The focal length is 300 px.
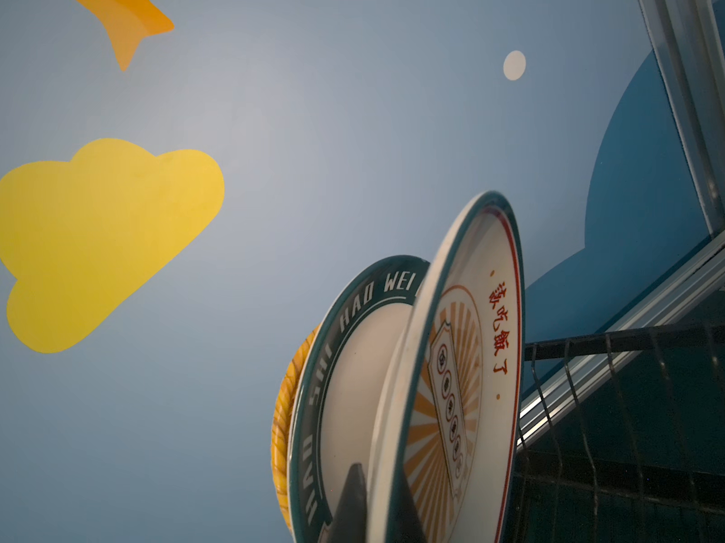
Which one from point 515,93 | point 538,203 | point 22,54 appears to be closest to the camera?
point 22,54

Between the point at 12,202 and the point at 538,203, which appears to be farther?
the point at 538,203

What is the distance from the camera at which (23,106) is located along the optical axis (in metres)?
0.274

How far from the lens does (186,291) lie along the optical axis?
318 millimetres

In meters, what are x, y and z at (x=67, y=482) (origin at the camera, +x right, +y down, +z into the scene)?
(-0.331, 0.221, 0.329)

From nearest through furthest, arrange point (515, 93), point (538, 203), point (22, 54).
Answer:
point (22, 54) < point (515, 93) < point (538, 203)

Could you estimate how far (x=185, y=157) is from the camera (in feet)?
0.982

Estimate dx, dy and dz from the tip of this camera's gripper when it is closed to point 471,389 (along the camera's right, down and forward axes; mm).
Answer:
(64, 7, 86)

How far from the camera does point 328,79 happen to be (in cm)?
30.9

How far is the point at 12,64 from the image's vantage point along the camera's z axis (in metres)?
0.269

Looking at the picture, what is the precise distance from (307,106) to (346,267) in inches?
5.97

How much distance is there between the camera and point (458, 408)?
0.532ft

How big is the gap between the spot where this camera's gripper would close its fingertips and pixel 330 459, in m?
0.054

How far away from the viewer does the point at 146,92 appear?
0.941ft

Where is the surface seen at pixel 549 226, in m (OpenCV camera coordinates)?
(0.232, -0.050, 0.376)

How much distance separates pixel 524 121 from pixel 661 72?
0.581 feet

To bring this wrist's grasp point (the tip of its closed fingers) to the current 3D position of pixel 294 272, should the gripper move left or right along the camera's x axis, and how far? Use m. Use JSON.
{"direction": "left", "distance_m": 0.075}

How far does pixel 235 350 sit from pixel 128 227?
151mm

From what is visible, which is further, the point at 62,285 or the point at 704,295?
the point at 704,295

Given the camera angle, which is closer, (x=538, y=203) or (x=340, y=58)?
(x=340, y=58)

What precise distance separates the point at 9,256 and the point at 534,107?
0.538 meters

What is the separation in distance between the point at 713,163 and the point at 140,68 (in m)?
0.629

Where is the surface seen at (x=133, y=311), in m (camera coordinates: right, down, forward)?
(-0.232, 0.039, 0.313)

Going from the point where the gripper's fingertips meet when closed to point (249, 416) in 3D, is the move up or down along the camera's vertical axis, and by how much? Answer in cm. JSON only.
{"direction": "down", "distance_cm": 10.2}

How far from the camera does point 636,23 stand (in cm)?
35.1

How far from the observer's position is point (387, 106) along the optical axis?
0.322m

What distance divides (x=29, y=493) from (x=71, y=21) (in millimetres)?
442
